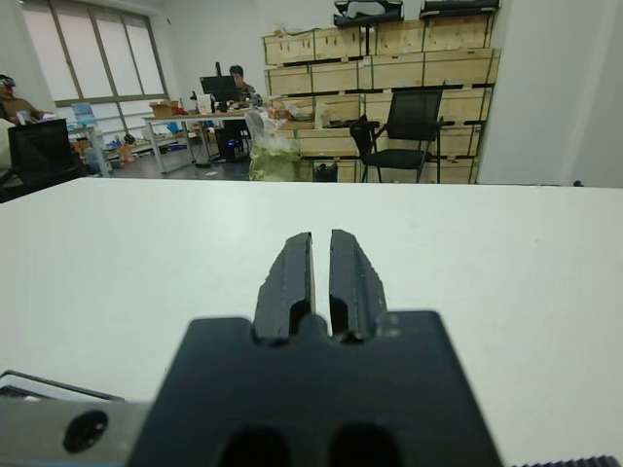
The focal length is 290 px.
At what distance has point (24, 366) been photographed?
22.2cm

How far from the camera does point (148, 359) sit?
0.224 m

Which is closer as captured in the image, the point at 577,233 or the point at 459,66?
the point at 577,233

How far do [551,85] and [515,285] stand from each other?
2.424m

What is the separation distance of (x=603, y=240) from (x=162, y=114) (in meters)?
3.970

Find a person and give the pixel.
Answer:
(238,82)

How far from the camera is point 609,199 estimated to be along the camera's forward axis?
0.437 metres

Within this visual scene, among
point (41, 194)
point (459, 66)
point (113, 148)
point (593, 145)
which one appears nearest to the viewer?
point (41, 194)

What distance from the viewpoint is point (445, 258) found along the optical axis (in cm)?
32.8

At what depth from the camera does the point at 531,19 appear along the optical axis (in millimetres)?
1844

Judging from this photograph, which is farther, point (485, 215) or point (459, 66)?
point (459, 66)

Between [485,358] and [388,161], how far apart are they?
2.098 m

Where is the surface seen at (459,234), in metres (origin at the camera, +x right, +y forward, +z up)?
(0.178, 0.373, 0.019)

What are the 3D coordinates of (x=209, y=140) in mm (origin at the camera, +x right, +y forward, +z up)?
(-1690, 4359, 1654)

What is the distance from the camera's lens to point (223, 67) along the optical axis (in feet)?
13.653

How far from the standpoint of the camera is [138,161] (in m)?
4.260

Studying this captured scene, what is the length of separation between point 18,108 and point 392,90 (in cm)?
358.9

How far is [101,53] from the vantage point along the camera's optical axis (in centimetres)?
396.5
